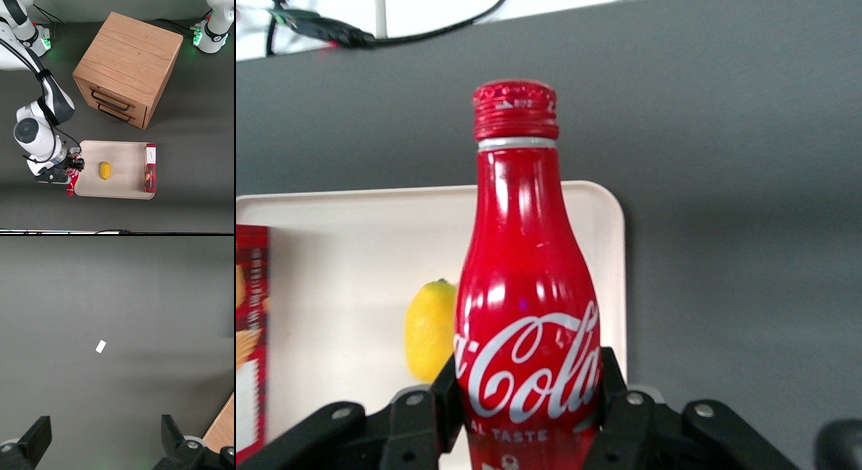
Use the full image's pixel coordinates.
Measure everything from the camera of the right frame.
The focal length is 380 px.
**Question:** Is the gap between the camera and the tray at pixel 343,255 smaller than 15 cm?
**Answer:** no

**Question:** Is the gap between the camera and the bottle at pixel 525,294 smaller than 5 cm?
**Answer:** no

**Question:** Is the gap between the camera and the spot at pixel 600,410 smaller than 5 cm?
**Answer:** no

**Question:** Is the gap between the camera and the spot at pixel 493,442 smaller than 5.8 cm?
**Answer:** no

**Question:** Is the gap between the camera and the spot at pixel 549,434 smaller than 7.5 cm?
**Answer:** no

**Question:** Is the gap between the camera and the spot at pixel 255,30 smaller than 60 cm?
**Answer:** yes

